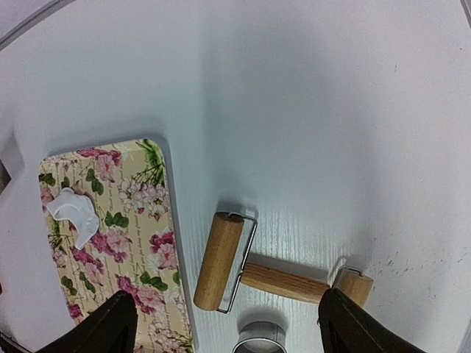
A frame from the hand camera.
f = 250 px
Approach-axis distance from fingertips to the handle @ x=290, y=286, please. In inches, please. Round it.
I'd say 4 inches.

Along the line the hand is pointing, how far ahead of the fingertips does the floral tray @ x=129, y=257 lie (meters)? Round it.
Roughly 0.15 meters ahead of the tips.

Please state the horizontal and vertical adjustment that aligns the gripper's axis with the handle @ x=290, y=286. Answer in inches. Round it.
Aligning the claw with the handle @ x=290, y=286 in gripper coordinates takes 2 inches right and 4 inches down.

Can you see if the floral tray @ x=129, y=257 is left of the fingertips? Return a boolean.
True

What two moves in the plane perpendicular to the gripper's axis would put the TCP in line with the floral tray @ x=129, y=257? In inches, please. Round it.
It's 5 inches left and 5 inches down in the gripper's frame.

